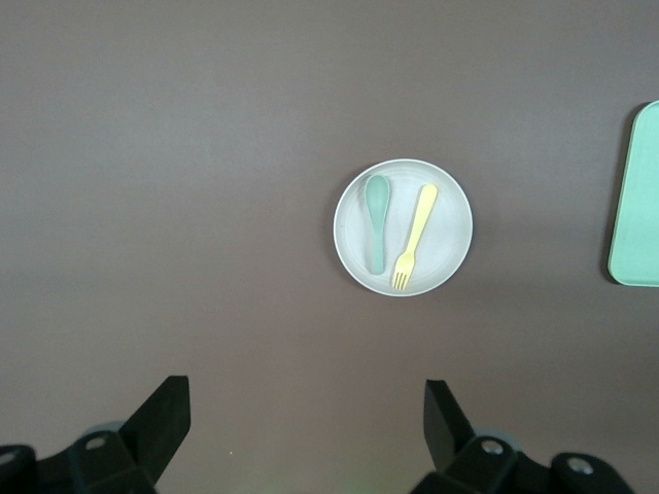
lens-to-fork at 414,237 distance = 58.8 cm.
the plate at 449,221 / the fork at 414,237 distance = 5.7 cm.
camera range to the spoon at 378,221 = 58.2 cm.
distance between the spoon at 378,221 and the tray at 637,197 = 37.9 cm.
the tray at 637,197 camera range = 57.5 cm.
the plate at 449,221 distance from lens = 58.9 cm.
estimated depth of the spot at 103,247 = 61.0 cm.
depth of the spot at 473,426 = 64.7 cm.
